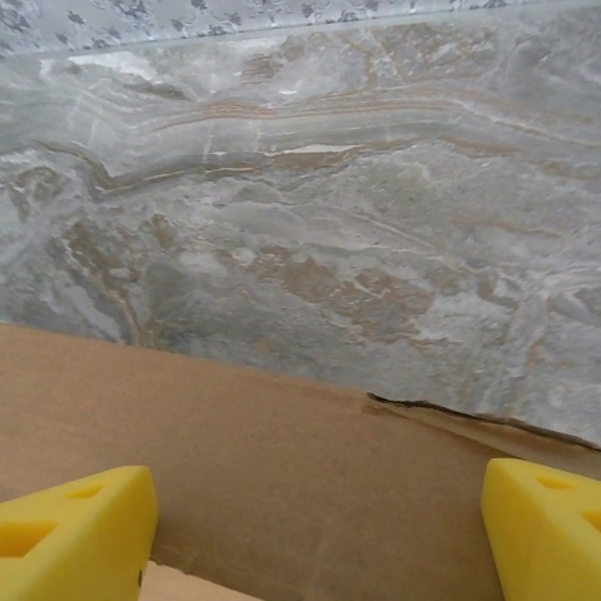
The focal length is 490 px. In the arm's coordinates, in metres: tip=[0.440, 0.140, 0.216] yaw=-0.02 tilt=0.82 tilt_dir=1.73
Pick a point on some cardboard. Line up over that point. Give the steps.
Cardboard: at (304, 488)
Spot straight below the gripper: (328, 486)
Error right in the image ≈ -0.005 m
Error up in the image ≈ -0.001 m
Image right, in the arm's axes = (cos(yaw), sin(yaw)) = (cos(-0.02), sin(-0.02)) = (1.000, -0.020)
Image up, in the arm's axes = (-sin(yaw), cos(yaw)) = (0.020, 1.000)
Move = error right × image right + error up × image up = -0.005 × (1.000, -0.020) + (-0.001) × (0.020, 1.000) = (-0.005, -0.001) m
Target = tip + move = (0.440, 0.140) + (-0.005, -0.001) = (0.435, 0.139) m
Length of the move = √((-0.005)² + (-0.001)²) = 0.005 m
Lined up before the move (within 0.02 m)? 0.005 < 0.02, so yes
